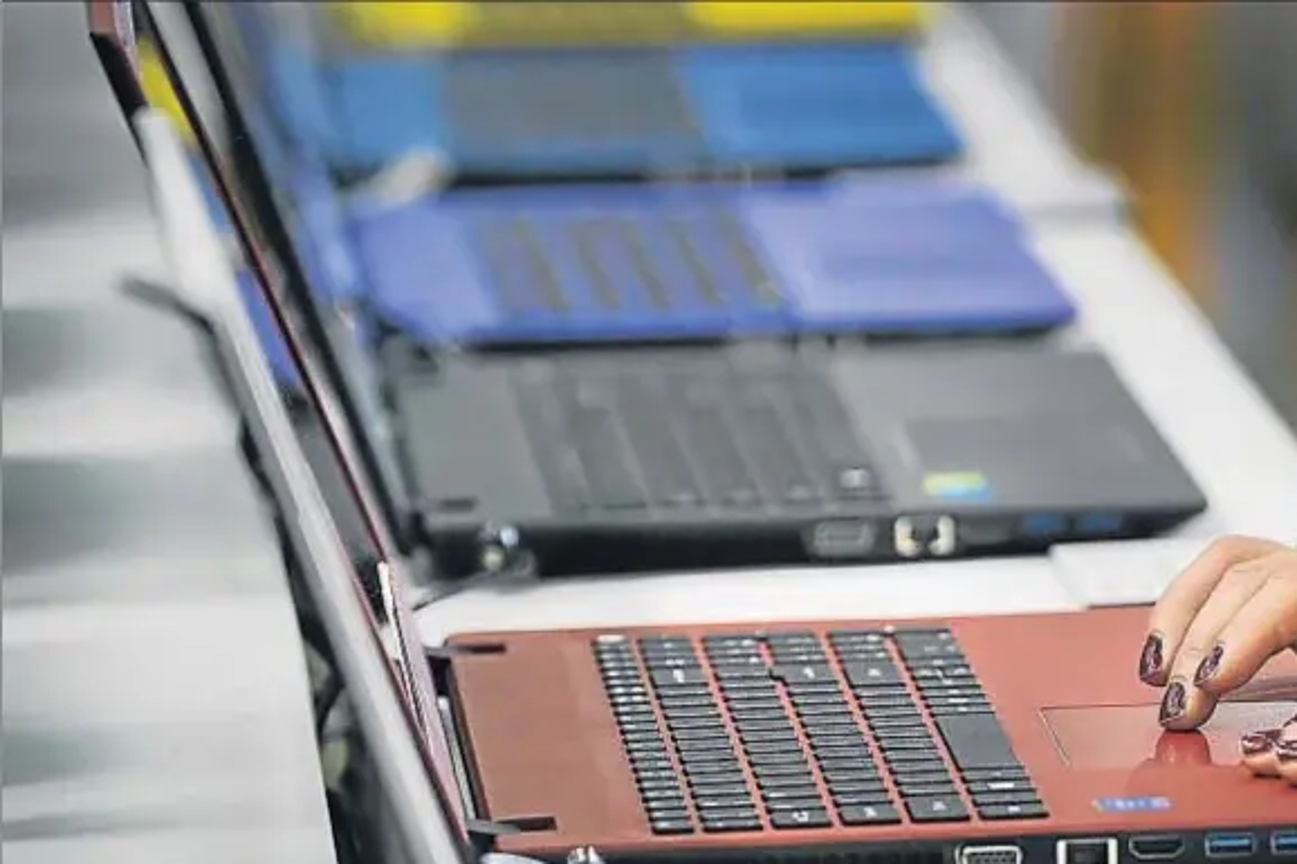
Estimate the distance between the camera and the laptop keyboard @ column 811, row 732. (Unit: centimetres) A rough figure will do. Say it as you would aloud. One hundred twenty-five centimetres.
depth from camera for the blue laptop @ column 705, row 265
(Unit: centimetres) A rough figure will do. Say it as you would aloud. One hundred seventy-three centimetres.
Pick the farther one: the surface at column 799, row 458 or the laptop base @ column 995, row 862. The surface at column 799, row 458.
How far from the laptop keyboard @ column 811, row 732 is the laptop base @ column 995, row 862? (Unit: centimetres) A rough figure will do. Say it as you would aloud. Seven centimetres.
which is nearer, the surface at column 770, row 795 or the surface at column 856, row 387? The surface at column 770, row 795.
